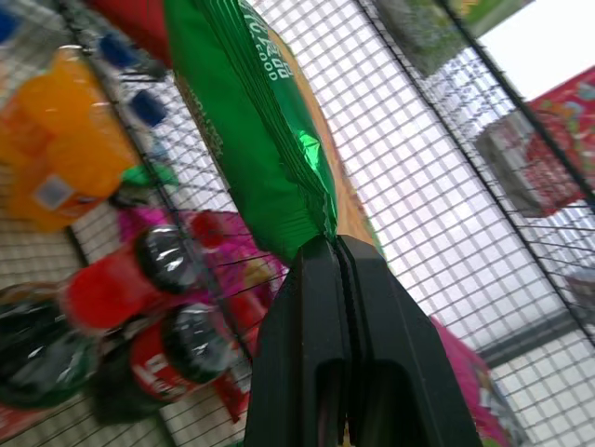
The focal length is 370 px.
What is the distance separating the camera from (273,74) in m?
0.103

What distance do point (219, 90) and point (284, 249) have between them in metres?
0.052

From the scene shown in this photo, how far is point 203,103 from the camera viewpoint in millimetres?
116

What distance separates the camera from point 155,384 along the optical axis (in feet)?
0.896

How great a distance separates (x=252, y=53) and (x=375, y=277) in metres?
0.072

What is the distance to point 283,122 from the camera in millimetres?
101

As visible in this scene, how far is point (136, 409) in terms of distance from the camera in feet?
0.960

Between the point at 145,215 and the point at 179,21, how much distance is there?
0.372 m

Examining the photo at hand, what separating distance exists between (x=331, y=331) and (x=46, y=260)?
0.361 meters

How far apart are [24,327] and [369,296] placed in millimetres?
201

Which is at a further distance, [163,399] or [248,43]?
[163,399]

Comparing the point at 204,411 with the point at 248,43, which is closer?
the point at 248,43

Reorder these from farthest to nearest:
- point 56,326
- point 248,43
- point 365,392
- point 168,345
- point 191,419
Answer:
point 191,419
point 168,345
point 56,326
point 248,43
point 365,392

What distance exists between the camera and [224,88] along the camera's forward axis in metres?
0.110

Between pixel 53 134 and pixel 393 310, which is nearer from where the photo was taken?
pixel 393 310

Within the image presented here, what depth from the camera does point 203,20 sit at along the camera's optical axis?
0.356ft

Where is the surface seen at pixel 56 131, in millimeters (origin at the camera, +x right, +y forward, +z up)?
(-201, 307, 77)

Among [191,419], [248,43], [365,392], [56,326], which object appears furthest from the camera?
[191,419]

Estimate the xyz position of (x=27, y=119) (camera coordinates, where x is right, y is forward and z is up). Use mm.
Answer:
(-225, 306, 87)

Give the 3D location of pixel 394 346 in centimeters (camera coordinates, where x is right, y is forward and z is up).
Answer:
(1.7, 6.2, -2.1)

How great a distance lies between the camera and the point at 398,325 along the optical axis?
65 mm

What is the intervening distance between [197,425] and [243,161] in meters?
0.375

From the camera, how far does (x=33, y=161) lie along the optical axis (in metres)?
0.312
